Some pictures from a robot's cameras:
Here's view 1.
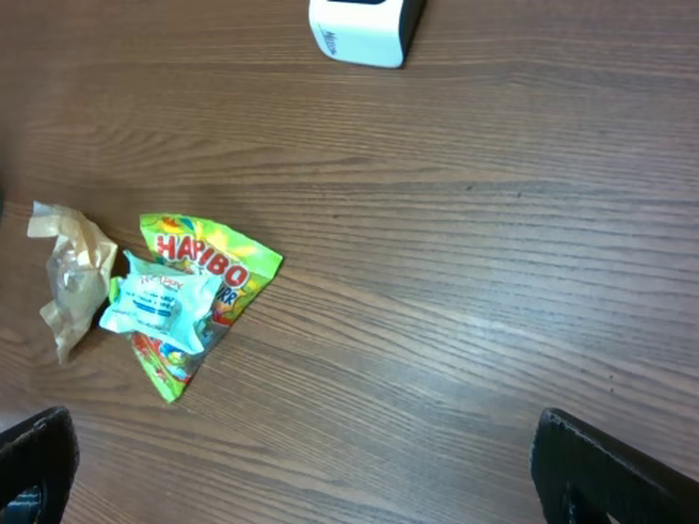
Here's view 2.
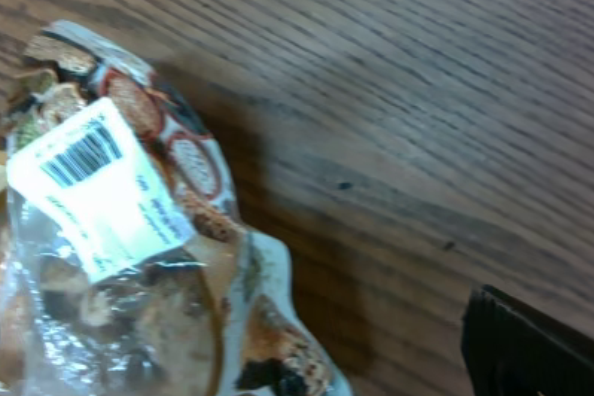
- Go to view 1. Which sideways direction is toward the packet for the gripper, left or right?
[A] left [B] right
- [A]
